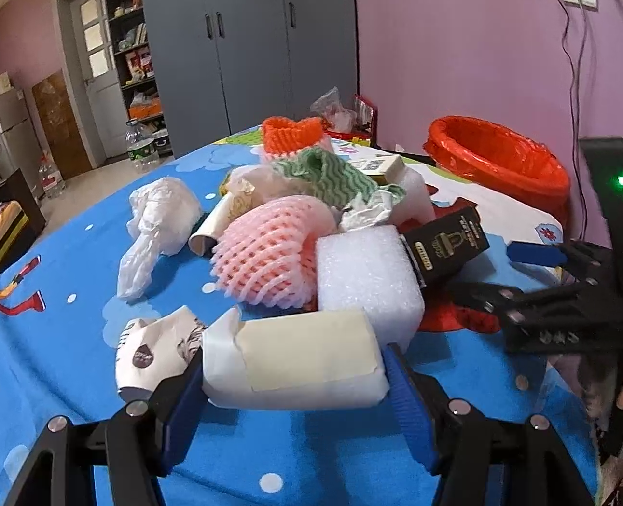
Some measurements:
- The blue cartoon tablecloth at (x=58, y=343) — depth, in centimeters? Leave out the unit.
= 18.6
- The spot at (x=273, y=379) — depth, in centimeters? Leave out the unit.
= 9.2
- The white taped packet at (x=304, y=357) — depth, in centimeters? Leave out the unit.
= 9.7
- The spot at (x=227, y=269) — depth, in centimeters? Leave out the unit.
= 19.0
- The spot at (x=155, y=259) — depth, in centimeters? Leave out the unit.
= 23.4
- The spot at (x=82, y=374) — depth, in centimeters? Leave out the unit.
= 16.7
